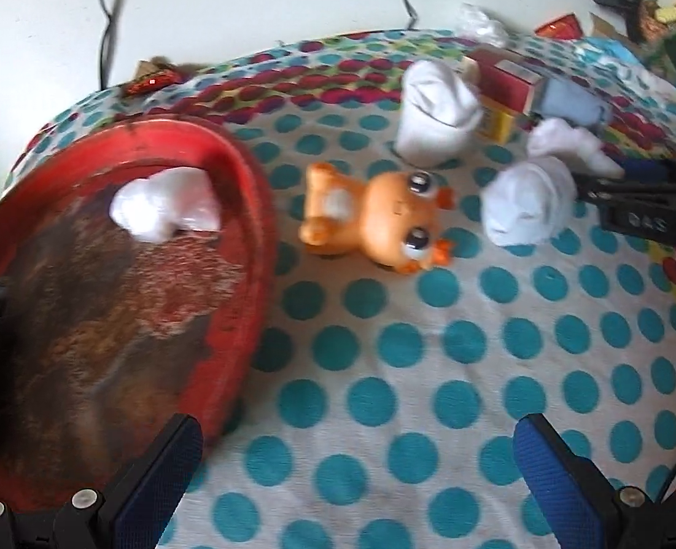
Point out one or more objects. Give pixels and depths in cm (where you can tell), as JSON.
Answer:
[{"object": "white bag", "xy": [166, 202], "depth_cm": 20.8}, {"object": "big red tray", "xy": [236, 186]}]

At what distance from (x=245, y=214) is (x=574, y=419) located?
22.5cm

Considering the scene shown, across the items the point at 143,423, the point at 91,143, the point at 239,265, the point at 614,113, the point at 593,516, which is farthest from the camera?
the point at 614,113

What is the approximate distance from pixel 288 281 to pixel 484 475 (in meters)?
0.144

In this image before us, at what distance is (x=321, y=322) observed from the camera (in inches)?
7.70

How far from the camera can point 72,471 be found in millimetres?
153

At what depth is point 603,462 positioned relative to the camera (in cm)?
13.9

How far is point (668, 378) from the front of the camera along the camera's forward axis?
0.514 ft

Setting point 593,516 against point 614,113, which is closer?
point 593,516

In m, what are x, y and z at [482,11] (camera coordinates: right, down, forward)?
(0.170, -0.330, 0.360)

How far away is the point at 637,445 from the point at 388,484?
0.457ft

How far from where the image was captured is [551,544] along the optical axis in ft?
0.400

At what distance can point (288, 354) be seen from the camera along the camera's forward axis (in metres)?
0.187

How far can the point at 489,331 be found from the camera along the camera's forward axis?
186 millimetres

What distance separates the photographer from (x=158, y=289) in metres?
0.214

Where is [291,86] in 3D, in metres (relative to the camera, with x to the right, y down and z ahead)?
(-0.046, -0.182, 0.333)

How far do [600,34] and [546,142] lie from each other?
1.436 ft

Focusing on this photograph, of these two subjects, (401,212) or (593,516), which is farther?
(401,212)
